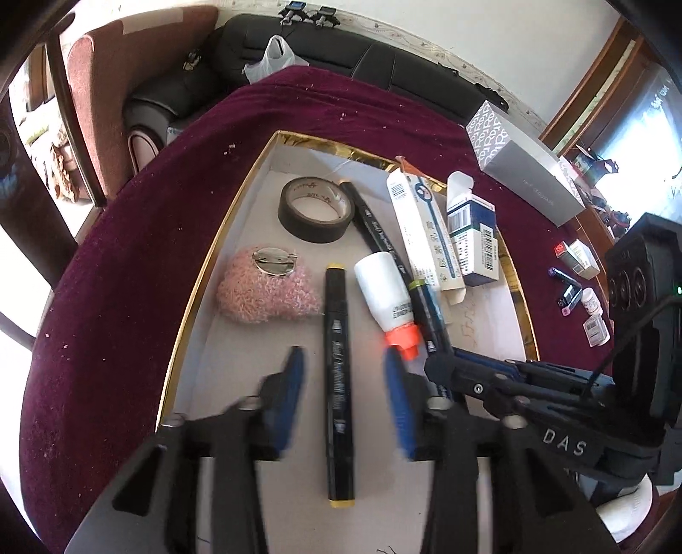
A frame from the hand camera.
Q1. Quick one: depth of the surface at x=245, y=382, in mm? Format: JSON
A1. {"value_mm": 126}

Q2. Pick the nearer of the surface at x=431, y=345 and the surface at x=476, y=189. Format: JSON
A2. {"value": "surface at x=431, y=345"}

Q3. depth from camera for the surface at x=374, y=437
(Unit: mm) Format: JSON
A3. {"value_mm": 132}

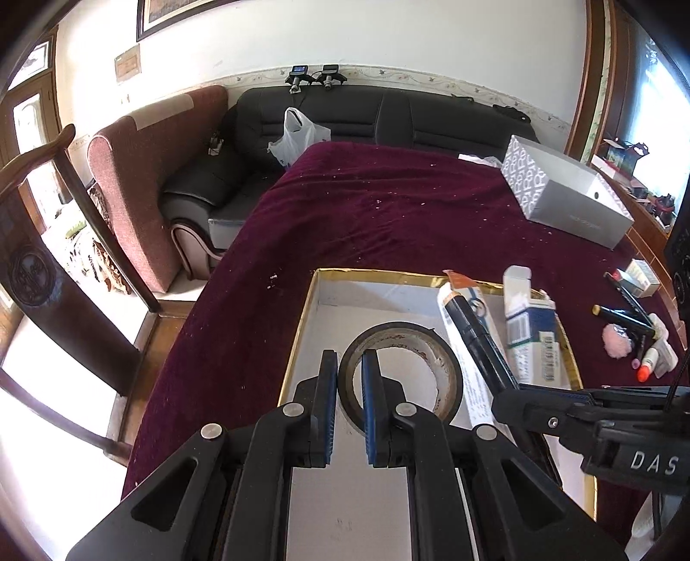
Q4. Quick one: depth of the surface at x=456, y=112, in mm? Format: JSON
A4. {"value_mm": 1083}

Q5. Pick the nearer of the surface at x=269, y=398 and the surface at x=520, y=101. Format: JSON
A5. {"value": "surface at x=269, y=398"}

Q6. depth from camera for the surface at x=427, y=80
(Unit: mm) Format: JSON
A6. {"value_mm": 1113}

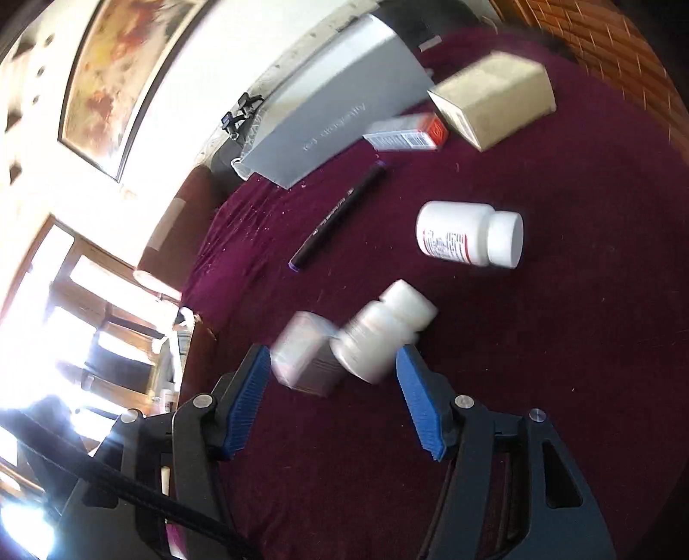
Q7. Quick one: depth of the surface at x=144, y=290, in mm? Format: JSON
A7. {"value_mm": 2809}

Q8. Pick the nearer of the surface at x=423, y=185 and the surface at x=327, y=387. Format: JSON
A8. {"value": "surface at x=327, y=387"}

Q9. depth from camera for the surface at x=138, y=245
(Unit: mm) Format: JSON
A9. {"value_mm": 2528}

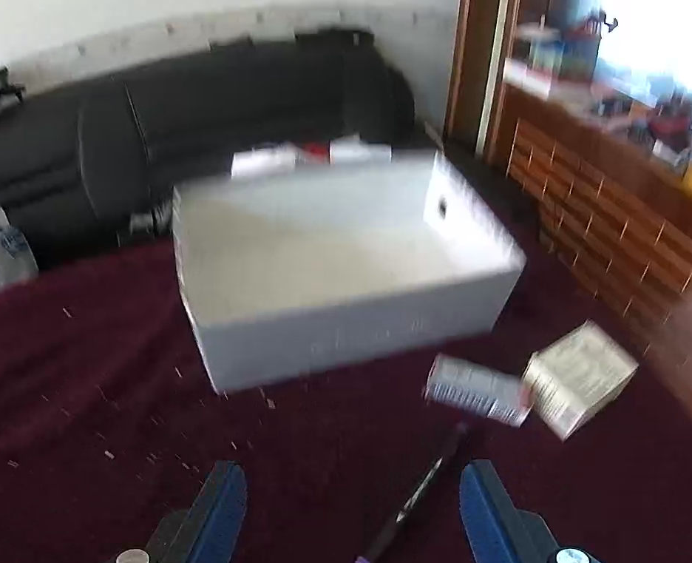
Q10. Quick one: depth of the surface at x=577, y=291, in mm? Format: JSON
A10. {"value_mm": 515}

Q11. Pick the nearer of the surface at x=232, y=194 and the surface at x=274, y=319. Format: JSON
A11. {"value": "surface at x=274, y=319"}

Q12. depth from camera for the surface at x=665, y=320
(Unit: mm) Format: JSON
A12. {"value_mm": 840}

